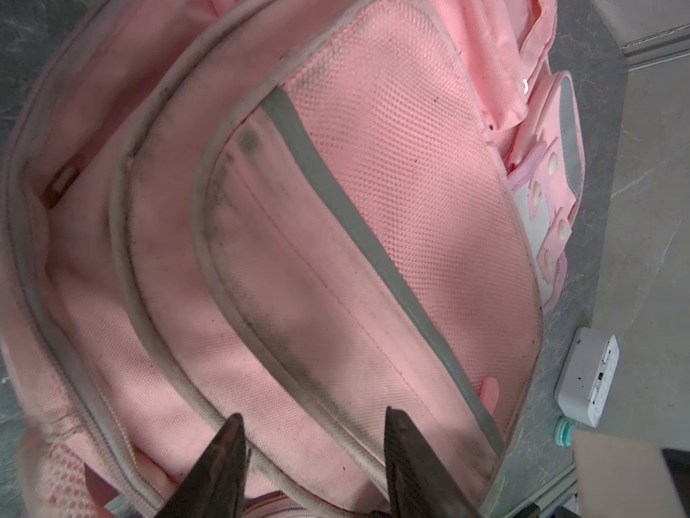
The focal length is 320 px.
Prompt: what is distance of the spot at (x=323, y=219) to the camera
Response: Roughly 10.7 cm.

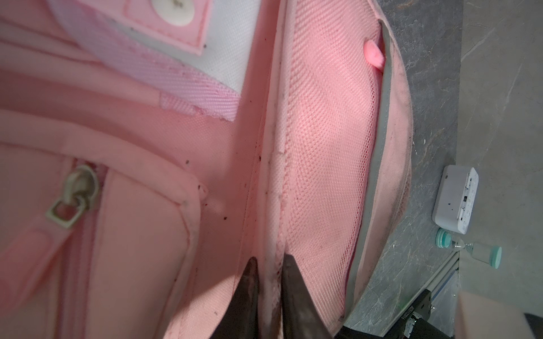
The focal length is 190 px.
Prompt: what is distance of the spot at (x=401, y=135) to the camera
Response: Roughly 14.7 cm.

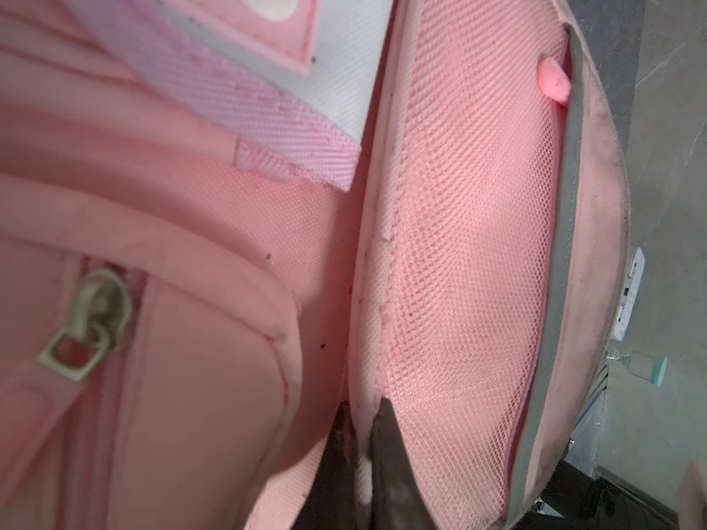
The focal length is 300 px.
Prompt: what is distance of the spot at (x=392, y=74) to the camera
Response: Roughly 7.6 cm.

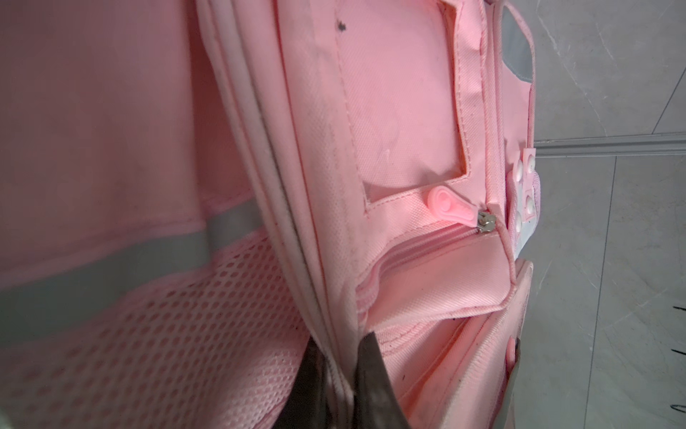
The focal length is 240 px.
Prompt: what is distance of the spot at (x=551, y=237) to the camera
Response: Roughly 63.8 cm.

